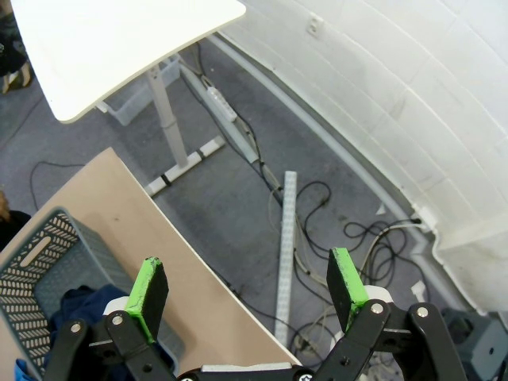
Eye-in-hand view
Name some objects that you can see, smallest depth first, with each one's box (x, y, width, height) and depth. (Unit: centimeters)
dark blue cloth: [44, 285, 90, 96], 31.1 cm
gray plastic basket: [0, 208, 184, 170], 45.6 cm
white table: [12, 0, 233, 195], 62.3 cm
white wall socket: [306, 13, 18, 25], 112.3 cm
white wall socket: [411, 206, 26, 27], 134.7 cm
black cable: [343, 219, 88, 83], 138.1 cm
gray plastic crate: [102, 58, 78, 68], 141.4 cm
black cable: [297, 180, 35, 80], 148.3 cm
black cable: [194, 42, 88, 164], 151.7 cm
white power strip: [206, 87, 31, 35], 159.3 cm

